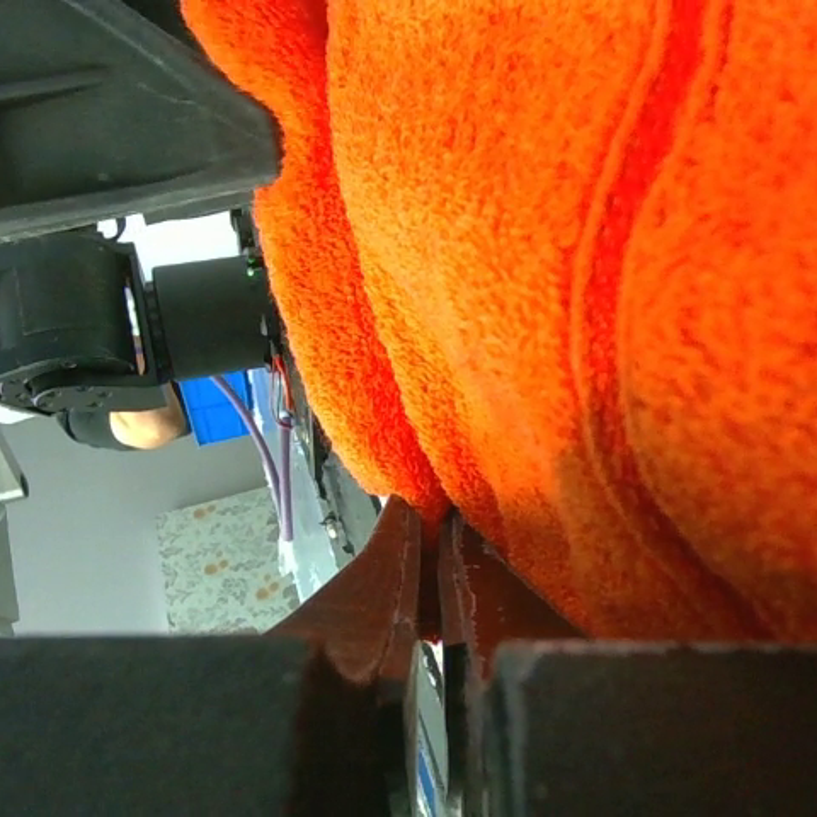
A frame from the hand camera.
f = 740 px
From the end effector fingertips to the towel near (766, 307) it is 10 cm.
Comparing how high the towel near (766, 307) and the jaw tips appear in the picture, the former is higher.
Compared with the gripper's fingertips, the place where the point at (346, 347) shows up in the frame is higher.
